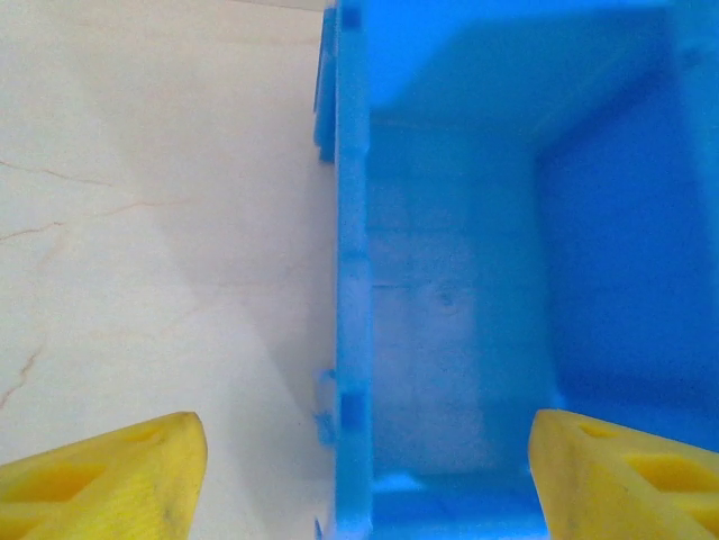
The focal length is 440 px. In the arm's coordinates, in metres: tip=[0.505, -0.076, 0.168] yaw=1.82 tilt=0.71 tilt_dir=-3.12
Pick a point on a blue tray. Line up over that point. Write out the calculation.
Blue tray: at (522, 149)
Where the gripper would land: (344, 418)
Gap right in the picture ≈ 0.127 m
Gap up in the picture ≈ 0.150 m
Picture right, in the arm's axes = (cos(yaw), sin(yaw)) = (cos(1.82), sin(1.82)) = (-0.247, 0.969)
Picture up, in the arm's axes = (-sin(yaw), cos(yaw)) = (-0.969, -0.247)
Move = gap right * picture right + gap up * picture up = 0.127 * (-0.247, 0.969) + 0.150 * (-0.969, -0.247) = (-0.177, 0.086) m
Target = tip + move = (0.505, -0.076) + (-0.177, 0.086) = (0.328, 0.010) m
Length of the move = sqrt((-0.177)^2 + 0.086^2) = 0.197 m
Lined up before the move (within 0.02 m)? 0.197 >= 0.02, so no
